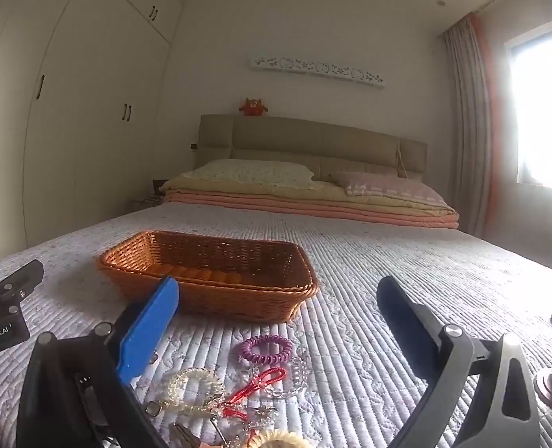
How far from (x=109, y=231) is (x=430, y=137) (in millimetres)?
2437

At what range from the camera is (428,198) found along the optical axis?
1.253m

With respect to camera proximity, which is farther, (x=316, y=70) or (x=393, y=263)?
(x=316, y=70)

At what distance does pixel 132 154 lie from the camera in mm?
1657

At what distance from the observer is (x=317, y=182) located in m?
1.304

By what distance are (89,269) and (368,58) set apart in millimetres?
2412

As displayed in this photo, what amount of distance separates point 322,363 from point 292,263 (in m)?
0.189

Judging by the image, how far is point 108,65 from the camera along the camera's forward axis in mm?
1059

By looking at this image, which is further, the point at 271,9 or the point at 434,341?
the point at 271,9

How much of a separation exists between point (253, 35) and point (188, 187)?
1.610 meters

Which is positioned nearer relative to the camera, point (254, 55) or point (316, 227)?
point (316, 227)

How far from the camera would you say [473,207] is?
150.7cm

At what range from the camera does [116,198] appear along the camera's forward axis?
5.012ft

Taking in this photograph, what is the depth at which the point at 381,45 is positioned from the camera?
168.2 cm

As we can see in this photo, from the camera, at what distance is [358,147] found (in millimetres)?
1735

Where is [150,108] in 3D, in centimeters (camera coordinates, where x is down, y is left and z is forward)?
(-99.5, 110.4, 174.3)

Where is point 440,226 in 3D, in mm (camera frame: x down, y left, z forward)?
(24, -979, 1213)
